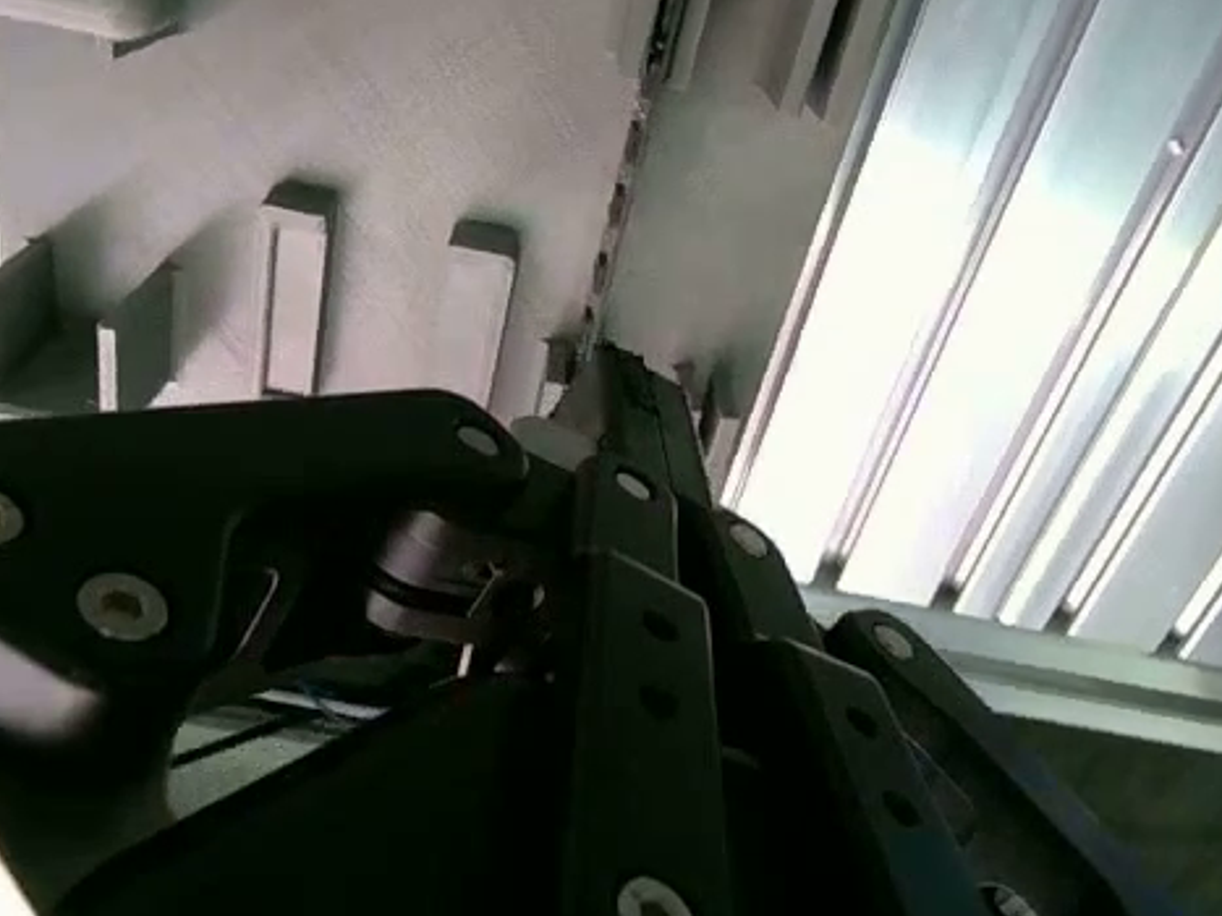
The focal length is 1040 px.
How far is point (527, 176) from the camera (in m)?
0.258
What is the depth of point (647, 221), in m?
0.263
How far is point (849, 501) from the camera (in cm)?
31.4
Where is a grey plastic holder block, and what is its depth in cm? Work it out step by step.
Location: (296, 215)
Endpoints: (257, 287), (325, 289)
Size in the image = sqrt((325 - 257)**2 + (289 - 287)**2) = 68 px
Real size ~ 1.7 cm
Depth = focal length * real size / size in the image = 1040 * 1.7 / 68 = 26.0 cm
